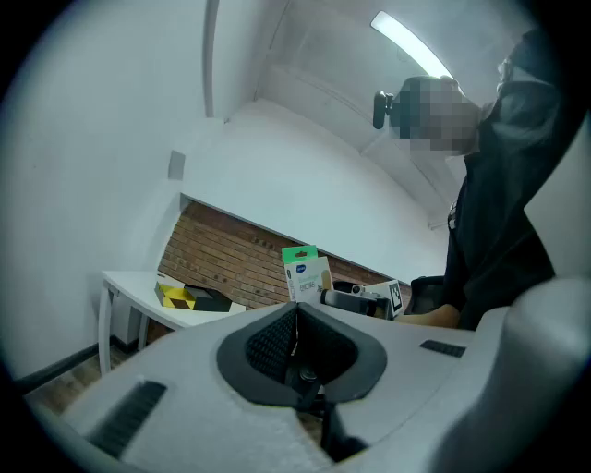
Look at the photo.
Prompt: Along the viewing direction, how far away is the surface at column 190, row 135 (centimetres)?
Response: Roughly 85.4 centimetres from the viewpoint.

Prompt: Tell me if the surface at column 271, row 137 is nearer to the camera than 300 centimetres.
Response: Yes.

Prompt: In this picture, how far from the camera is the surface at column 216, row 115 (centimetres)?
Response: It's roughly 101.0 centimetres from the lens.

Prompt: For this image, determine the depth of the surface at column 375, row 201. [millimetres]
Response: 1750 millimetres.

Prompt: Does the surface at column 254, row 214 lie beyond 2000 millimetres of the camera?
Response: No.

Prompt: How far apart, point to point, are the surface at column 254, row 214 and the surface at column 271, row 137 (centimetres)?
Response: Roughly 99.3 centimetres in a straight line.

